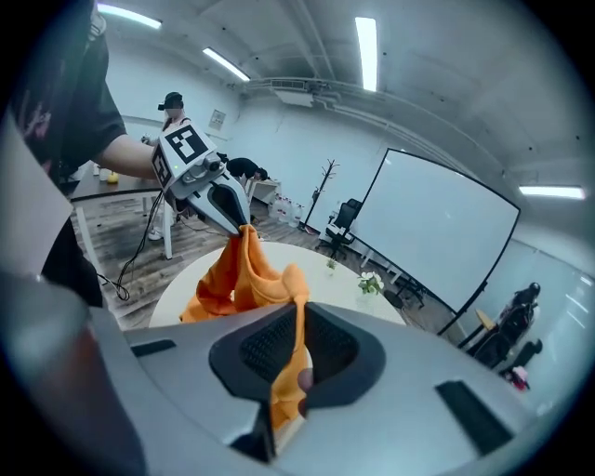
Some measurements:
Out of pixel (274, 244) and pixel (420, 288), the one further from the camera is pixel (420, 288).
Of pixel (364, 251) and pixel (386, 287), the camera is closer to pixel (386, 287).
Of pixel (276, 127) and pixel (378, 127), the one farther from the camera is pixel (276, 127).
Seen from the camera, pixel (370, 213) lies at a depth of 1.2 metres.
